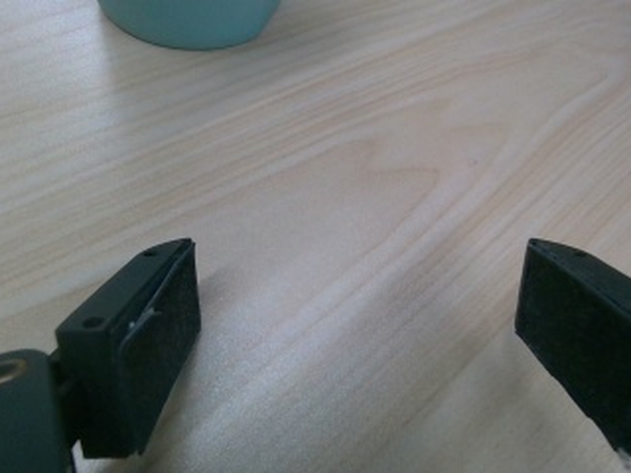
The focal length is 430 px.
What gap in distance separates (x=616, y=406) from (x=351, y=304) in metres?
0.060

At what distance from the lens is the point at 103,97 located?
0.138 meters

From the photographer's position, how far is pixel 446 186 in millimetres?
139

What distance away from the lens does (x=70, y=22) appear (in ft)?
0.506

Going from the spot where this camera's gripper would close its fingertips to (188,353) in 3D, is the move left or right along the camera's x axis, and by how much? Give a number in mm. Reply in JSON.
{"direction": "left", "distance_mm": 40}

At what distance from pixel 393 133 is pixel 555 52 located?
0.345 feet

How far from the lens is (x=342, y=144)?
0.467ft

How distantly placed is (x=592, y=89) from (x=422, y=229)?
0.391ft

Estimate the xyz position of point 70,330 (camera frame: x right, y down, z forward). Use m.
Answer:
(-0.035, 0.013, 0.060)

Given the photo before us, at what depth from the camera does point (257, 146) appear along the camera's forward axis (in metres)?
0.136

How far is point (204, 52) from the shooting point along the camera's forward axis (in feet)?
0.512

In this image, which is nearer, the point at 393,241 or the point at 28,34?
the point at 393,241

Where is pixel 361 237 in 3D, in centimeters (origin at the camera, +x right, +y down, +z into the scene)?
(1.3, 0.0, 12.4)

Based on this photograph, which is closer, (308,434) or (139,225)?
(308,434)

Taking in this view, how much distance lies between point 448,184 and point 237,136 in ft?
0.230

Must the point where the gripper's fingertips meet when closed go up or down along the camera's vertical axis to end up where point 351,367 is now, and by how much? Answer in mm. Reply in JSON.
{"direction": "down", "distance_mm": 24}

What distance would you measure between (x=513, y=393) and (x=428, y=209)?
0.185 ft

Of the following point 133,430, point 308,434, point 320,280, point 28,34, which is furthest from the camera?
point 28,34

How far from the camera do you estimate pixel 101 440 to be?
64 millimetres

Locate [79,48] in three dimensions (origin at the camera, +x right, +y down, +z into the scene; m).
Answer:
(-0.082, -0.065, 0.148)

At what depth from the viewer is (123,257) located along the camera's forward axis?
0.362 ft

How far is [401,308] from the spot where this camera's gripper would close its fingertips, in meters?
0.017

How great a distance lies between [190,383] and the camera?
3.81 inches

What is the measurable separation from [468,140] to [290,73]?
69mm

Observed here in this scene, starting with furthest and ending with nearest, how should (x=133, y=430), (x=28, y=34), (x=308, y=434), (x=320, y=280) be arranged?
(x=28, y=34), (x=320, y=280), (x=308, y=434), (x=133, y=430)

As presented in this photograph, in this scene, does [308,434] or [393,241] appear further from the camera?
[393,241]

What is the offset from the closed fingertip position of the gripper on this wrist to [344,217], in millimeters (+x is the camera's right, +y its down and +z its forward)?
(-2, -13, 13)
